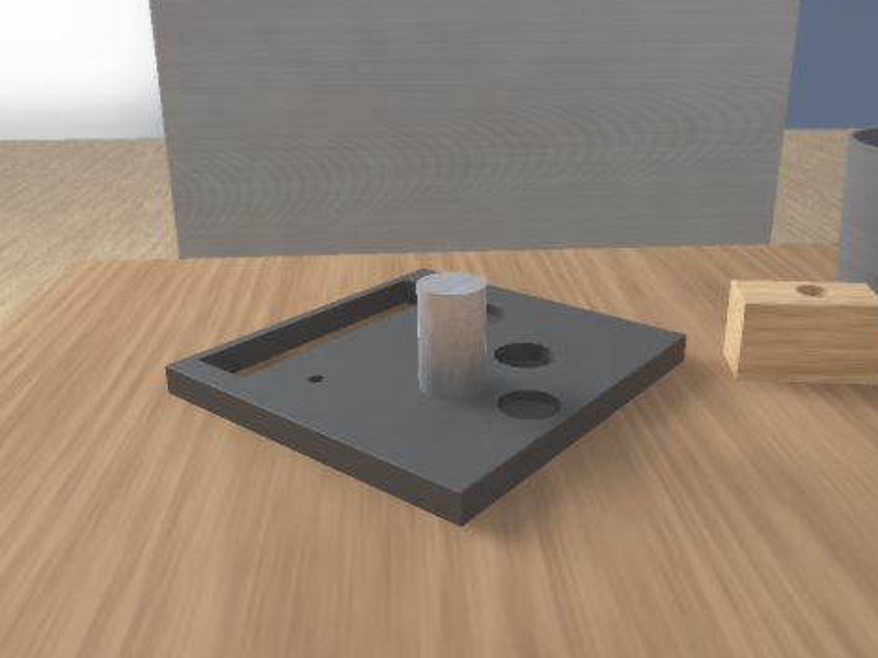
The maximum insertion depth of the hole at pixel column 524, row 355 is 0.008m.
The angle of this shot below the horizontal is 22 degrees.
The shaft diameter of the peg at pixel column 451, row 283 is 0.029m.
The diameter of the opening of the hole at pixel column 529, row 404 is 0.027m.
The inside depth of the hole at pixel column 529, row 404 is 0.005m.
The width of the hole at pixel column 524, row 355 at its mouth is 0.029m.
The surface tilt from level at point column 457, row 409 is 1 degree.
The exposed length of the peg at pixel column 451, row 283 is 0.046m.
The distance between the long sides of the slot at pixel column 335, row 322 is 0.032m.
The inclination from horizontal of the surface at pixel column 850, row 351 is 90 degrees.
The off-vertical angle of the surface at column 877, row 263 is 4 degrees.
